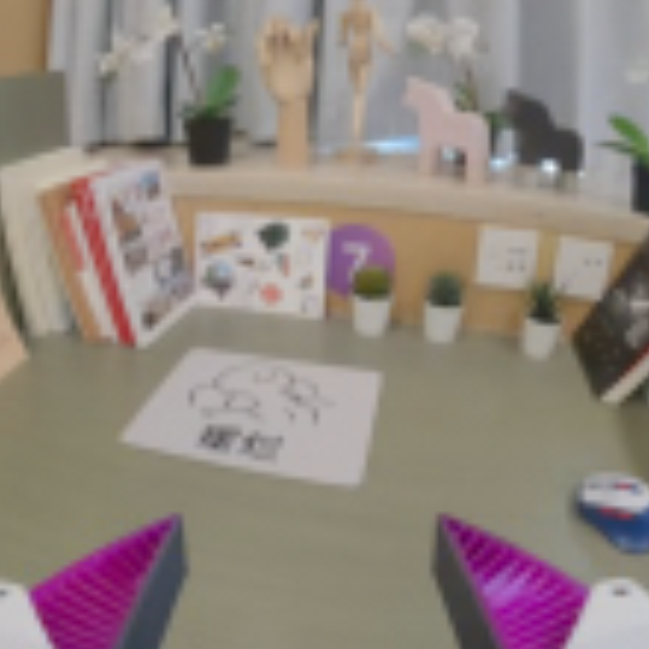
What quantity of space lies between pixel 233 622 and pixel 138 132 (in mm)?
1252

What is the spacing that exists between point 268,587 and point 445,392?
1.172 feet

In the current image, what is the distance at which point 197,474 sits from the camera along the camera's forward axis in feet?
1.626

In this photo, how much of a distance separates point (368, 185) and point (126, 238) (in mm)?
383

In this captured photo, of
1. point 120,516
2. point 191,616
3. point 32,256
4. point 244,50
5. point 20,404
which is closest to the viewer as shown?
point 191,616

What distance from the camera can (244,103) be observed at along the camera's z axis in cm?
124.9

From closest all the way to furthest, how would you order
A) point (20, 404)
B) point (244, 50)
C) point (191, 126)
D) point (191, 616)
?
point (191, 616), point (20, 404), point (191, 126), point (244, 50)

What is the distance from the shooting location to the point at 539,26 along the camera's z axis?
1064mm

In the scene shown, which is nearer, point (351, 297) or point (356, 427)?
point (356, 427)

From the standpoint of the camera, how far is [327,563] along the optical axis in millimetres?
406

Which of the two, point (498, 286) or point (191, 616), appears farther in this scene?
point (498, 286)

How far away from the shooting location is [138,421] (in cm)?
56.5

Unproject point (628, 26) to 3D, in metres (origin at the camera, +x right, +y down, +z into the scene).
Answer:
(0.791, -0.759, 0.978)

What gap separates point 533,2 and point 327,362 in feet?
3.542

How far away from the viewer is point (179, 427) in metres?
0.561

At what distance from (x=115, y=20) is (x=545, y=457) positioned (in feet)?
4.977

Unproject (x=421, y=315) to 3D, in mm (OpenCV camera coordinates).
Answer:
(160, -15, 840)

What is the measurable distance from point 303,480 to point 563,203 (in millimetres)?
600

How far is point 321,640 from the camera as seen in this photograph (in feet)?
1.106

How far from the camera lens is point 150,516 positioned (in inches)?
17.29

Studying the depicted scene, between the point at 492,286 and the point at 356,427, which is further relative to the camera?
the point at 492,286

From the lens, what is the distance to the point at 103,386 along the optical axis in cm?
62.7

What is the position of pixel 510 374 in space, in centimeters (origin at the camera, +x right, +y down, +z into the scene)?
(26.1, 7.0, 69.0)
